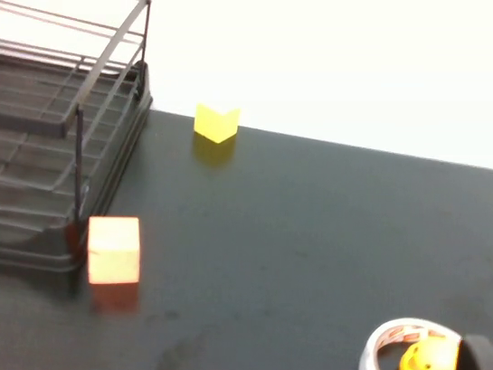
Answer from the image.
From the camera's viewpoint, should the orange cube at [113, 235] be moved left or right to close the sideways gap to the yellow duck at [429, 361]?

right

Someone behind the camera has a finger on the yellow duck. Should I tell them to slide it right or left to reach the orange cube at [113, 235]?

left

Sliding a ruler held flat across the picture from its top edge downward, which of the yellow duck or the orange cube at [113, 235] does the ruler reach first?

the orange cube

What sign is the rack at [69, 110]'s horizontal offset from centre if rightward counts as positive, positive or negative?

negative

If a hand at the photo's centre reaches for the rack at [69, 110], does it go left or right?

left

